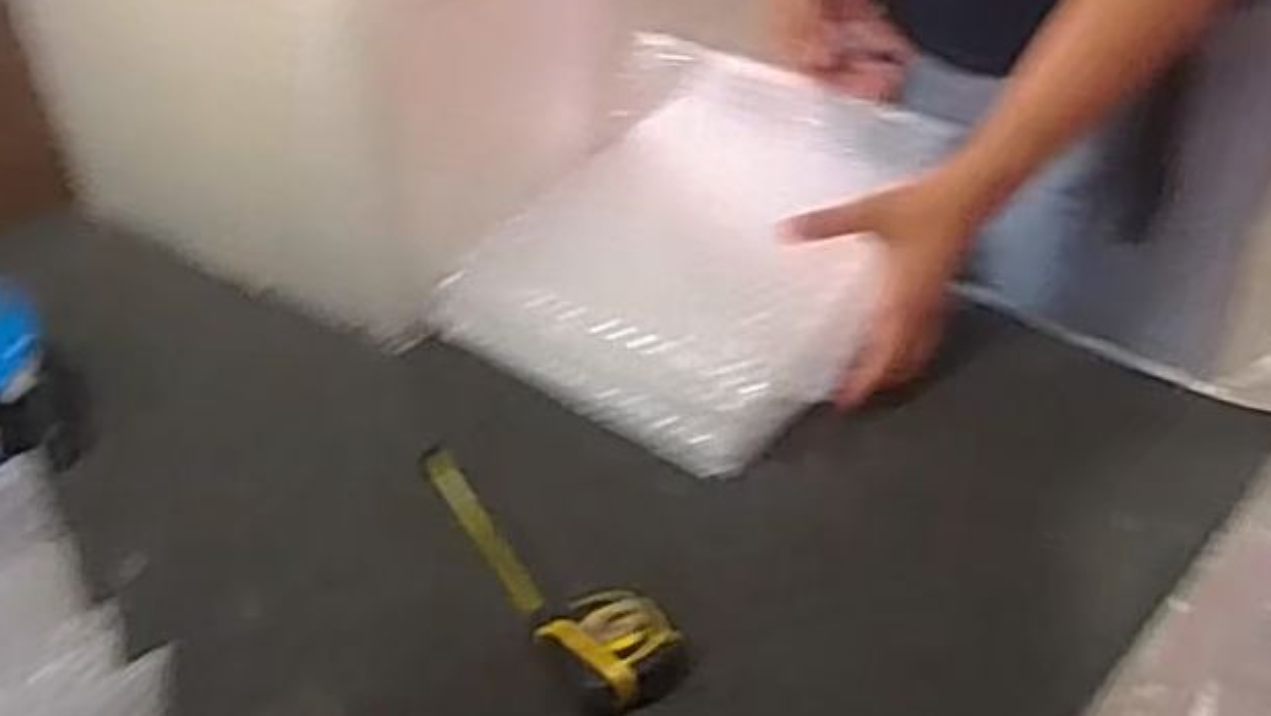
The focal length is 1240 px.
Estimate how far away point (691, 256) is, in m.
0.768
